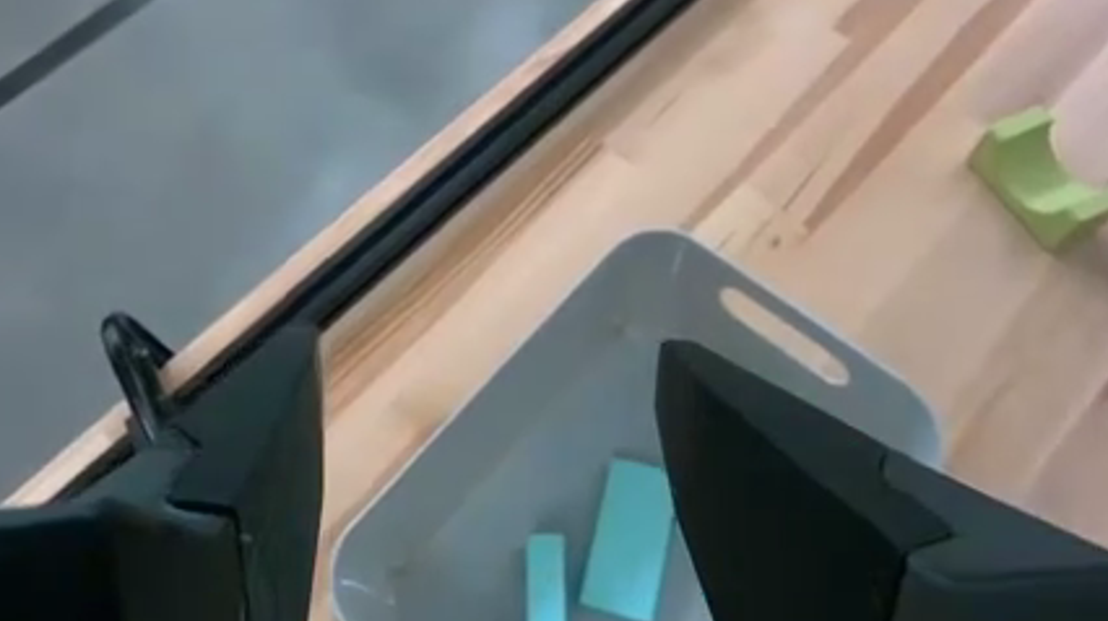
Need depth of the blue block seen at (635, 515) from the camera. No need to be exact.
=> 0.35m
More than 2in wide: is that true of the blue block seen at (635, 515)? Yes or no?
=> no
